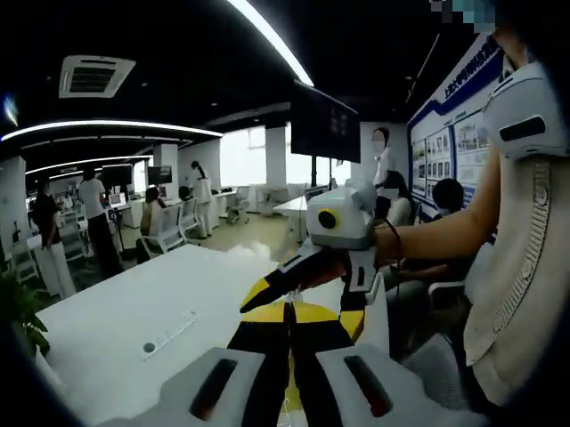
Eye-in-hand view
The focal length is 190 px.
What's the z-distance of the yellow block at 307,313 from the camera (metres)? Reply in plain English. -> Depth: 0.09 m.
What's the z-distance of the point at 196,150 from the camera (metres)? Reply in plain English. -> Depth: 5.94 m.
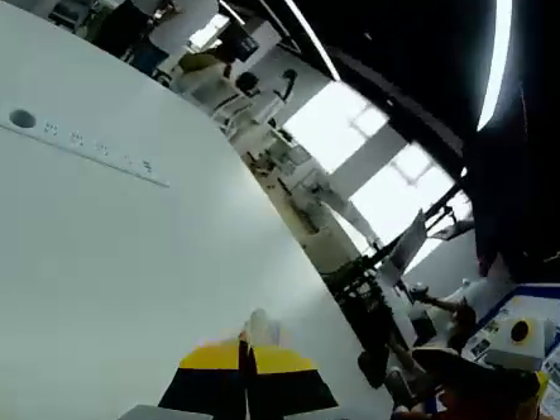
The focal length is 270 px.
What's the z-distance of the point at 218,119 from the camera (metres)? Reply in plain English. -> Depth: 2.94 m.
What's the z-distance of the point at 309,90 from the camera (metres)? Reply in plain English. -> Depth: 5.75 m.
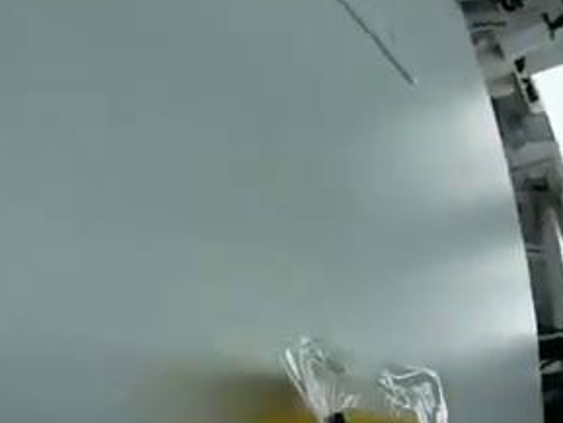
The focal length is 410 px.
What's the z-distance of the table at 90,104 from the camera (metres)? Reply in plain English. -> Depth: 0.11 m.
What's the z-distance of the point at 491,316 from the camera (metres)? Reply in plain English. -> Depth: 0.35 m.
